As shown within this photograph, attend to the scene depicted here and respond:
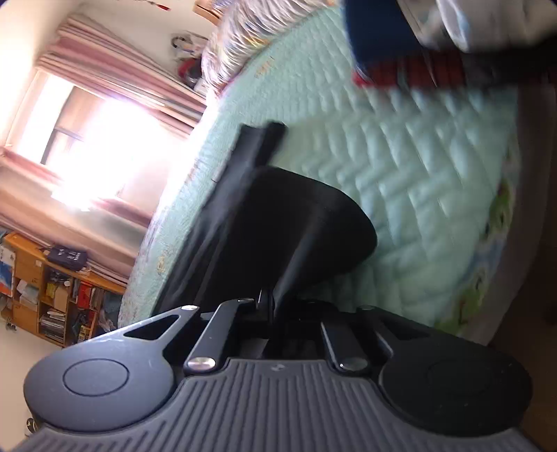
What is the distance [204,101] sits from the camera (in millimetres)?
2143

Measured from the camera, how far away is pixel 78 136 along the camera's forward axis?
2312mm

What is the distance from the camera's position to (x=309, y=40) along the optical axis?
0.353 meters

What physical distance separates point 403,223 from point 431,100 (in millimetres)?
78

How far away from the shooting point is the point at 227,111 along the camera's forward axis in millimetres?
708

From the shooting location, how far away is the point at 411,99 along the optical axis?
132 mm

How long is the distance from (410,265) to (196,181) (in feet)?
2.009

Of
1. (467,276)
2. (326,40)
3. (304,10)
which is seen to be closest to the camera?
(467,276)

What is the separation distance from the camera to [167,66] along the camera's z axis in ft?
6.459

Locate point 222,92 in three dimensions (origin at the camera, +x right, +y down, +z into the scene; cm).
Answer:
(-30.8, -72.3, 124.4)

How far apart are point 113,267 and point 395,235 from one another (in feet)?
8.917

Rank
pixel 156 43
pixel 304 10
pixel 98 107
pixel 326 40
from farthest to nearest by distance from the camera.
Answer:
pixel 98 107, pixel 156 43, pixel 304 10, pixel 326 40

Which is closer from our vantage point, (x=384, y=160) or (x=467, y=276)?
(x=467, y=276)

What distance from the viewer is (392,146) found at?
5.29 inches

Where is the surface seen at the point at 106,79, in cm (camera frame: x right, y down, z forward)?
(-162.0, -137.7, 173.6)

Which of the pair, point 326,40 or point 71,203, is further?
point 71,203

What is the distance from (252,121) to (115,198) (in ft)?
7.498

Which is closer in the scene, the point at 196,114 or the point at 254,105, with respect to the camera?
the point at 254,105

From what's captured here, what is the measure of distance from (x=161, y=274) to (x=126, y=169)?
208.2cm

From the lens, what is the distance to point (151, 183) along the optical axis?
2.302 meters

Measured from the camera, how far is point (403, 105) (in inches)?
5.33

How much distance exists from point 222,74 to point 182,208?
0.755m

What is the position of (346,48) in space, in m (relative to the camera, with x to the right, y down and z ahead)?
(0.074, -0.195, 0.229)
